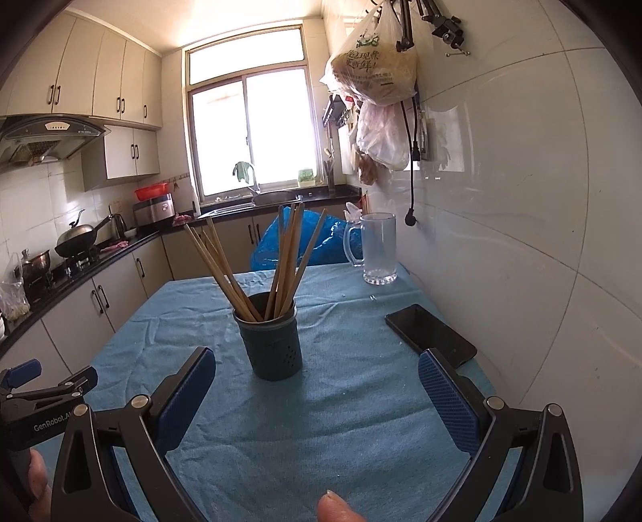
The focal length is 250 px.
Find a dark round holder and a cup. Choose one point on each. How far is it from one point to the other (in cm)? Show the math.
Dark round holder: pixel (273, 347), depth ≈ 29.2 cm
Cup: pixel (377, 227), depth ≈ 49.9 cm
Gap in the image plane ≈ 26.3 cm
Depth gap = 49.9 − 29.2 = 20.7 cm
Distance = √(gap in the image plane² + depth gap²) = √(26.3² + 20.7²) = 33.5 cm
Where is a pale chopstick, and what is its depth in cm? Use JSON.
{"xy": [286, 307], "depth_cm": 31.5}
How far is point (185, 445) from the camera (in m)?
0.211
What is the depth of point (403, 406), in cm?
25.1
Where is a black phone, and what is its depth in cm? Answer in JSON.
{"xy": [413, 323], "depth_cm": 38.7}
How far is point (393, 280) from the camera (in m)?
0.552
